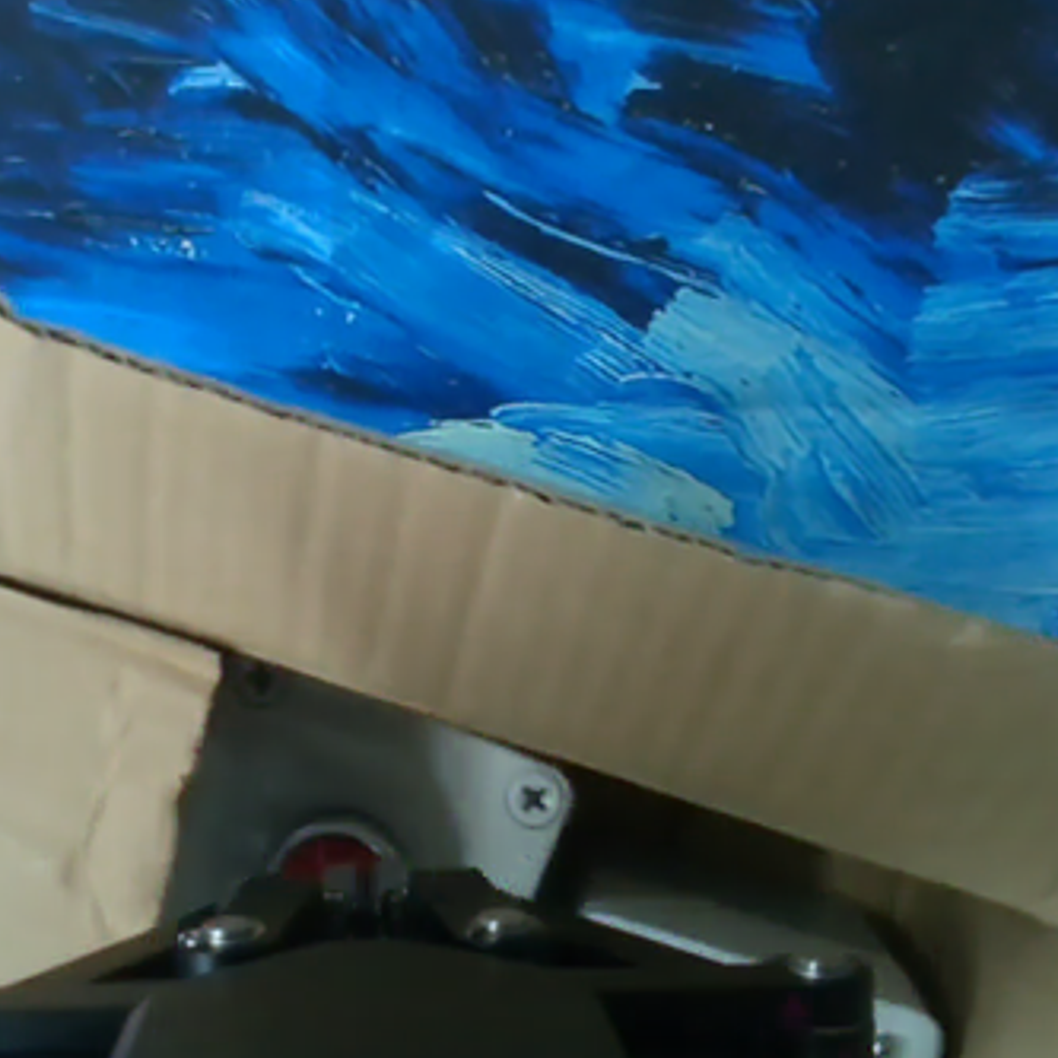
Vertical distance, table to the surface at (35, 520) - 15 cm.
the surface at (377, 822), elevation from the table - 9 cm.
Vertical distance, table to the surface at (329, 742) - 9 cm.
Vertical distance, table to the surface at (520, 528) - 17 cm.
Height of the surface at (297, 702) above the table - 9 cm.
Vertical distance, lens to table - 37 cm.
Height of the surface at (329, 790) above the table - 9 cm.
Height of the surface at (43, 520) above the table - 15 cm.
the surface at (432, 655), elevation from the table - 15 cm.
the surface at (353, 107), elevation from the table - 0 cm.
